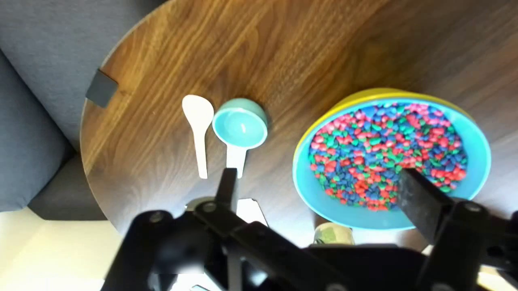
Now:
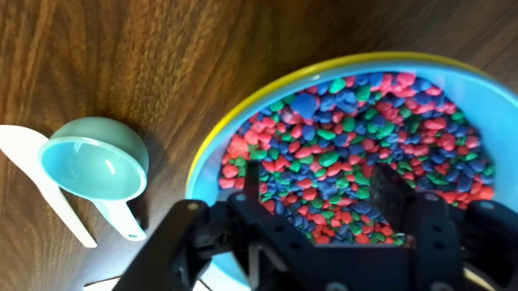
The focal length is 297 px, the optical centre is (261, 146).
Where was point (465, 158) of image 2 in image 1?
[452, 152]
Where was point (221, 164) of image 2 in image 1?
[315, 134]
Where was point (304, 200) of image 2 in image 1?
[354, 164]
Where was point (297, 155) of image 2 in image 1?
[358, 136]
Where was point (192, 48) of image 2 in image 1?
[308, 69]
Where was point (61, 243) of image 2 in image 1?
[186, 172]
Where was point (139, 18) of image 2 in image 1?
[285, 51]
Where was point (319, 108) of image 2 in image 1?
[375, 113]
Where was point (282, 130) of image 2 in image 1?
[353, 121]
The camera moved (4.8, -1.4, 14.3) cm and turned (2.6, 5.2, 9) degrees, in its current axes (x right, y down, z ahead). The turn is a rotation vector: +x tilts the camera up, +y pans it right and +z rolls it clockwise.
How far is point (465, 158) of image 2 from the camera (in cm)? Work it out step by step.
In image 1: (452, 152)
Lens distortion: small
Corrected for the turn = (452, 152) rotated by (-2.6, -5.2, -9) degrees = (416, 138)
Parallax in x = 416 − 465 = -49 px
Pixels from centre = 416 − 261 = 155 px
Depth = (focal length × move right − pixels from centre × move ahead) / parallax = (297 × 4.8 − 155 × 14.3) / (-49) = (1425.6 − 2216.5) / (-49) = -790.9 / (-49) = 16.1 cm
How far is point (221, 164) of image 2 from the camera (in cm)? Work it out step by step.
In image 1: (315, 134)
Lens distortion: small
Corrected for the turn = (315, 134) rotated by (-2.6, -5.2, -9) degrees = (286, 141)
Parallax in x = 286 − 221 = 65 px
Pixels from centre = 286 − 261 = 25 px
Depth = (focal length × move right − pixels from centre × move ahead) / parallax = (297 × 4.8 − 25 × 14.3) / 65 = (1425.6 − 357.5) / 65 = 1068.1 / 65 = 16.4 cm
